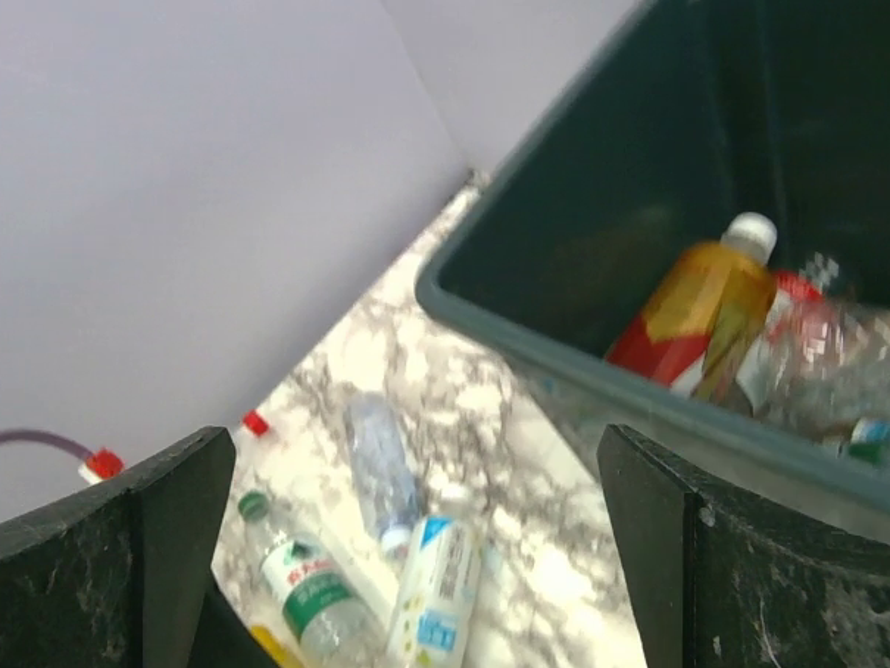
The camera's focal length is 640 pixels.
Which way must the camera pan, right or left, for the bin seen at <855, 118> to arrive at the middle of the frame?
right
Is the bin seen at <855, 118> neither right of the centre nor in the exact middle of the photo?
no
